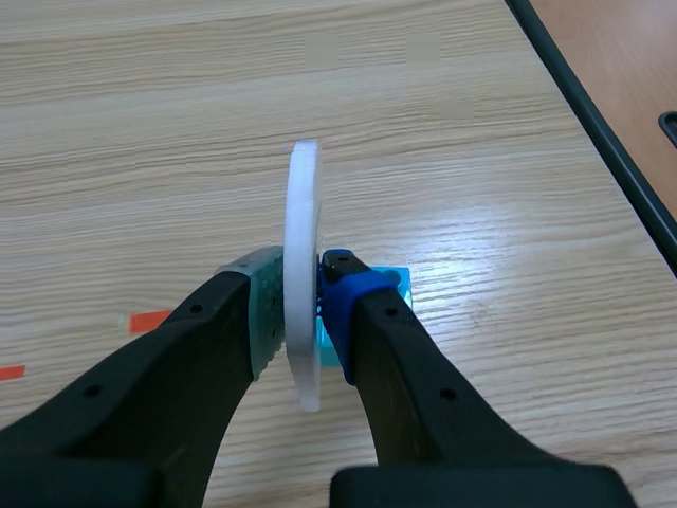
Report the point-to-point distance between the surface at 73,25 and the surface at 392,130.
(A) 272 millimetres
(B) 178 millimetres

A

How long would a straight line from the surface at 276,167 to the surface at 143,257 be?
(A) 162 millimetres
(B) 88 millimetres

B

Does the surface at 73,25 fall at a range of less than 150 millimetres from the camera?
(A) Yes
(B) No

B

